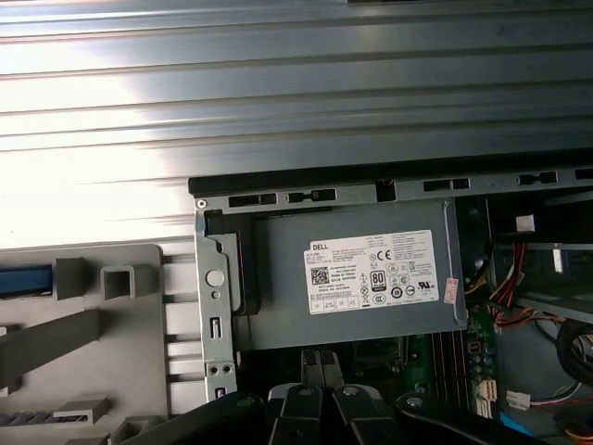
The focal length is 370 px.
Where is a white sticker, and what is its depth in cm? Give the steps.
Location: (377, 271)
Opposite edges: (306, 278), (435, 265)
Size in pixels = sqrt((435 - 306)^2 + (278 - 265)^2) = 130 px
Real size: about 7.7 cm
Distance = focal length * real size / size in pixels = 370 * 7.7 / 130 = 21.9 cm
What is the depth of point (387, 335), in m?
0.21
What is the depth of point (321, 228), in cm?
21.6
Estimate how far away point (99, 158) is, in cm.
37.4
